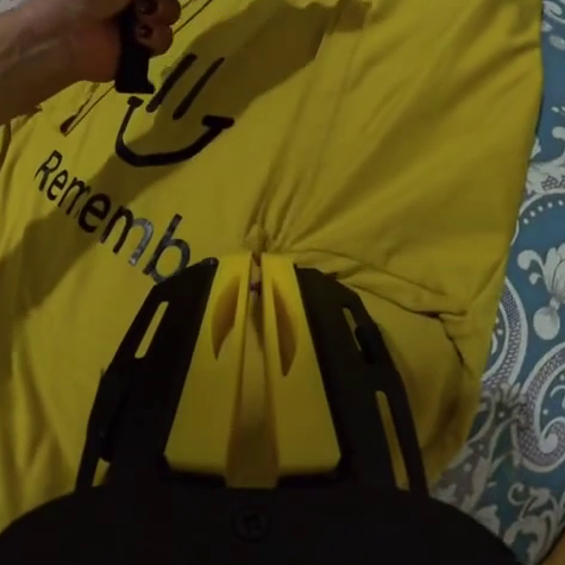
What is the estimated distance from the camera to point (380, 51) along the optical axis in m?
0.269

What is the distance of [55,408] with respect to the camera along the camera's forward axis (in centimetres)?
28.1

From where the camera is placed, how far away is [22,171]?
0.399m

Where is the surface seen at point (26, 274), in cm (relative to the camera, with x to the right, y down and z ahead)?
(-31.6, -0.8, 33.8)

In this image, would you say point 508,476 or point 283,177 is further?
point 283,177

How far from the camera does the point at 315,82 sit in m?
0.283

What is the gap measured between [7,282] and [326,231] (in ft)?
1.339

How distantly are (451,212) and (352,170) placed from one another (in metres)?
0.082

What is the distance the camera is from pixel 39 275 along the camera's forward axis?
330 mm

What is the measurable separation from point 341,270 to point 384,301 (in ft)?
0.123

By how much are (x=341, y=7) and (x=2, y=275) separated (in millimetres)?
544

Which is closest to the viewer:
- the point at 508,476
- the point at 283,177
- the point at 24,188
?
the point at 508,476

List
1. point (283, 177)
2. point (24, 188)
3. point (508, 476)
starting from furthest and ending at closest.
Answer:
point (24, 188) > point (283, 177) > point (508, 476)

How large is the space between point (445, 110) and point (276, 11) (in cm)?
24.7

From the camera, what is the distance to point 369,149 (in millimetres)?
253

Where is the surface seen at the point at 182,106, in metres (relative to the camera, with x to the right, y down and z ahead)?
(-0.108, -0.194, 0.327)

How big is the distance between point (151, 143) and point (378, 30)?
0.883ft

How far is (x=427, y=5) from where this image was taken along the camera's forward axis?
26.8 centimetres

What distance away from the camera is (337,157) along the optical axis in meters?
0.261

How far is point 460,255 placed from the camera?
0.713ft

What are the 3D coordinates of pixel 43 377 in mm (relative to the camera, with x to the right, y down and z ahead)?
(-255, 106, 294)

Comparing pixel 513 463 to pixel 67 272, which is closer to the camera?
pixel 513 463

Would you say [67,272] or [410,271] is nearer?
[410,271]
